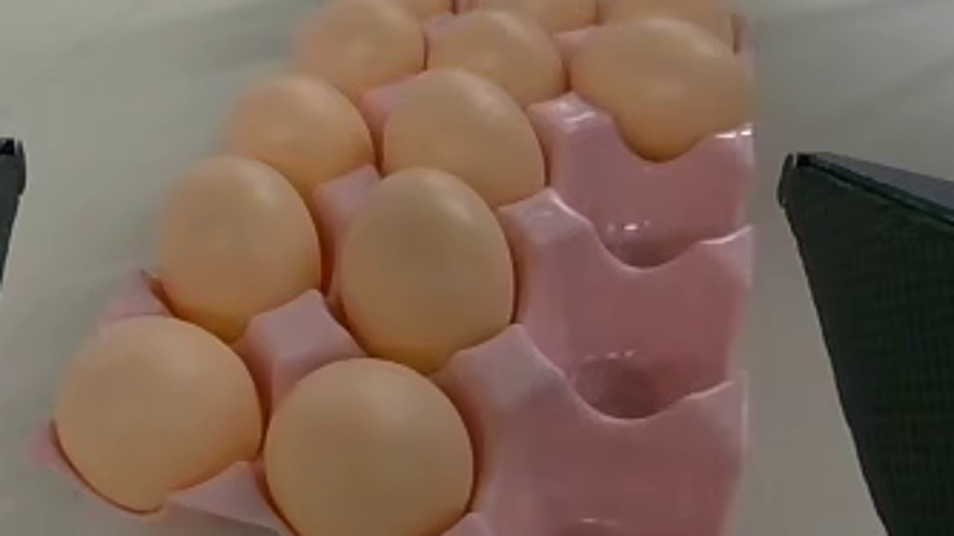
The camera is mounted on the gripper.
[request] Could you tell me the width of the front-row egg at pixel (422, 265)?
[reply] 3.8 centimetres.
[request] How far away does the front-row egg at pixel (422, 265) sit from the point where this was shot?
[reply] 24.1 centimetres.
